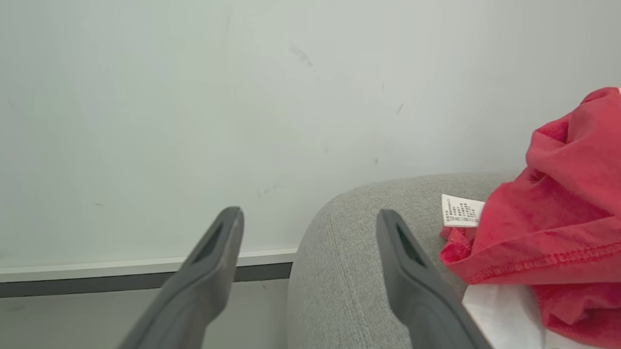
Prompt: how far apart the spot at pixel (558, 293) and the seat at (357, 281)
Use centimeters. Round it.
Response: 12 cm.

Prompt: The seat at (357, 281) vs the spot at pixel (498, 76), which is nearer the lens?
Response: The seat at (357, 281).

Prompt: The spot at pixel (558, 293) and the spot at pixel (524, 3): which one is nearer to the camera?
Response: The spot at pixel (558, 293).

